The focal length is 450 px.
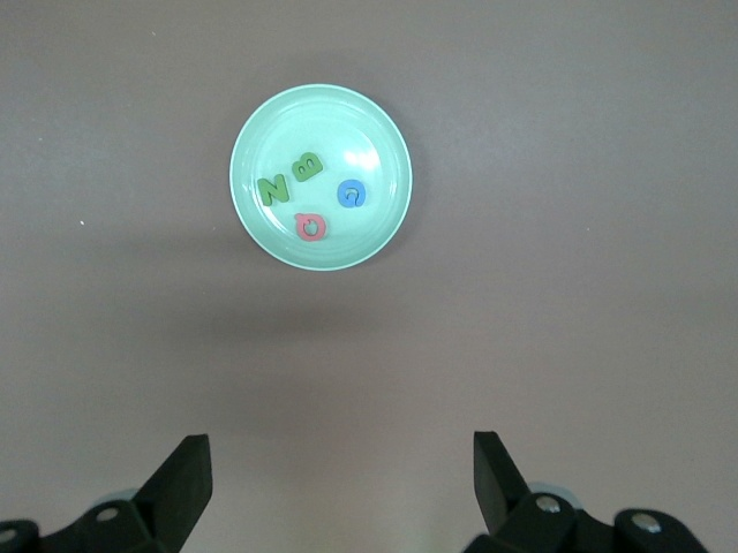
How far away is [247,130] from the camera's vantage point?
18.67 inches

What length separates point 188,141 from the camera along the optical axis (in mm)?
501

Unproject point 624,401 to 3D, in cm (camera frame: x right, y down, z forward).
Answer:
(31.5, 15.4, 55.2)

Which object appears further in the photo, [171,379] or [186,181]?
[171,379]

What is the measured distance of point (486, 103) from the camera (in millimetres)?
483

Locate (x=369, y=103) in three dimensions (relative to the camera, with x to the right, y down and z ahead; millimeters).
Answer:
(-2, -183, 463)

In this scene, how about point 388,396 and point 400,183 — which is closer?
point 400,183

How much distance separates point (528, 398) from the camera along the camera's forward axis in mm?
555

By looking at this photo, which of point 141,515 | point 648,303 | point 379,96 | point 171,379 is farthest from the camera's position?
point 171,379

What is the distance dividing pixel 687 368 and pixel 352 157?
18.82 inches

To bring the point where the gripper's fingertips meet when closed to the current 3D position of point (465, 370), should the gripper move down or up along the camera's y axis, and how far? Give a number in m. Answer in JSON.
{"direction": "down", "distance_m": 0.054}

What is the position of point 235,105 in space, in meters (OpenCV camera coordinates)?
(-0.151, -0.192, 0.492)

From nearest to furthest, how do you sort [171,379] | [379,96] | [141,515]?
[141,515]
[379,96]
[171,379]

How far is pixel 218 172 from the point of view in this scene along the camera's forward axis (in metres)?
0.51

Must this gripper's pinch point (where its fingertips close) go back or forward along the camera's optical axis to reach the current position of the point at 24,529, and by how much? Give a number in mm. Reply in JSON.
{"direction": "back", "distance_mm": 66}

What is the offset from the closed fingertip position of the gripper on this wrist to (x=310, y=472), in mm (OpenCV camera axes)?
(-70, 198, 424)

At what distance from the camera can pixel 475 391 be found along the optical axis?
55.5cm

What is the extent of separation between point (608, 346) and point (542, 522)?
50.7 cm

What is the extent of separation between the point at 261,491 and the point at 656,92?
0.68m

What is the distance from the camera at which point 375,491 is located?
59.0 centimetres

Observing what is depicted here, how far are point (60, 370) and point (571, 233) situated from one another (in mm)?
653

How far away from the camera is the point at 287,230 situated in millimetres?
514

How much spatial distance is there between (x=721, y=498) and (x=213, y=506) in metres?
0.67

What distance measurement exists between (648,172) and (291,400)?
1.636 ft

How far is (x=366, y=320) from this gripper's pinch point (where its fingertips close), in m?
0.38

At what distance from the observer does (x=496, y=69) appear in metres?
0.48

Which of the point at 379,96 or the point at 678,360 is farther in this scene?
the point at 678,360
